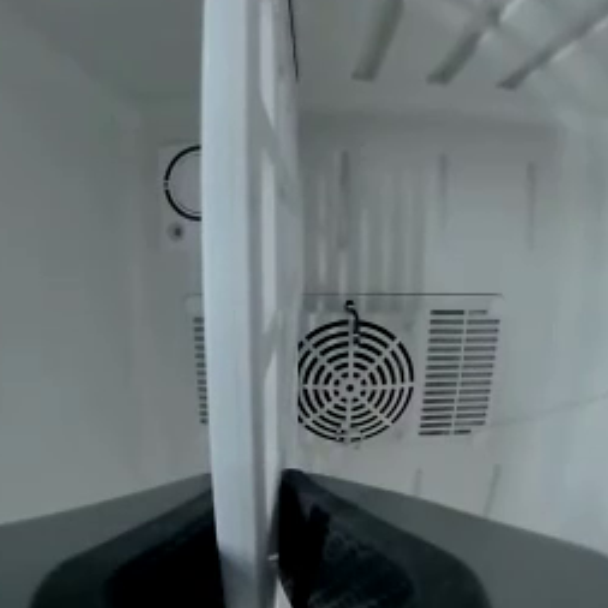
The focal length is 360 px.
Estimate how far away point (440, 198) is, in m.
0.19
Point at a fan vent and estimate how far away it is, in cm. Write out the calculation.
Pixel: (349, 376)
Edge pixels: (303, 426), (395, 334)
Span in pixels = √((395 − 303)² + (426 − 334)²) = 130 px
True span ≈ 7.8 cm
Depth = focal length × true span ÷ span in pixels = 360 × 7.8 ÷ 130 = 21.6 cm
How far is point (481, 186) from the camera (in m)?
0.19
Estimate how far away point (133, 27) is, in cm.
13.0
